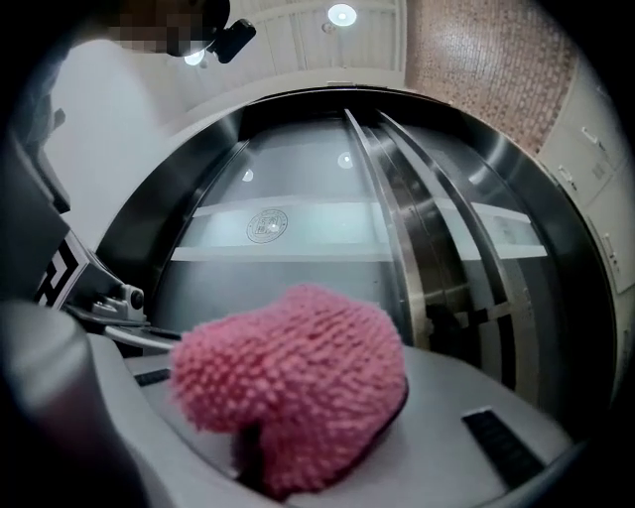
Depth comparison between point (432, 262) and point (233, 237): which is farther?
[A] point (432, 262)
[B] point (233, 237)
B

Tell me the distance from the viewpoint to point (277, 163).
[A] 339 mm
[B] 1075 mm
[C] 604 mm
C

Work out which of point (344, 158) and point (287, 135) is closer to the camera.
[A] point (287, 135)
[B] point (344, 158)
B

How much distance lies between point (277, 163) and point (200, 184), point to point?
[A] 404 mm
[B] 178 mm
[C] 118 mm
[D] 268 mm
A

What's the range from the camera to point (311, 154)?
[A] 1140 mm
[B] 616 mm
B

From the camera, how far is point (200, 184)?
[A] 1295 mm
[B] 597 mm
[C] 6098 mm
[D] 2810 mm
B

